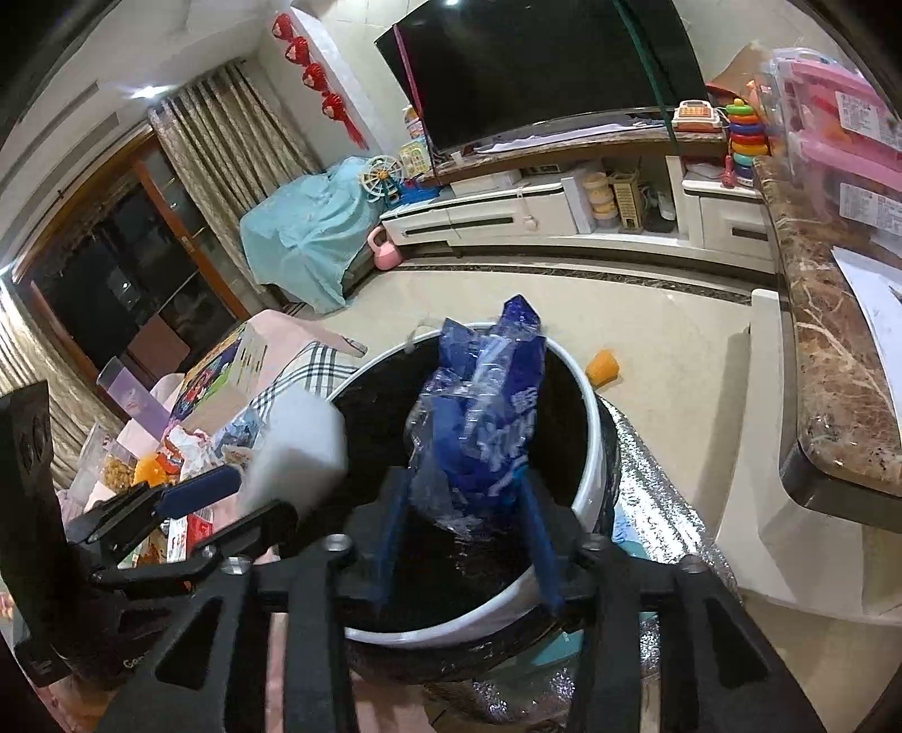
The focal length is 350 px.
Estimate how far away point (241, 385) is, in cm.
39.2
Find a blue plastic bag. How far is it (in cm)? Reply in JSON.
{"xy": [471, 423], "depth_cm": 11.1}
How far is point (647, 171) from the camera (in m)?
0.873
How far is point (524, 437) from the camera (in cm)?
11.8
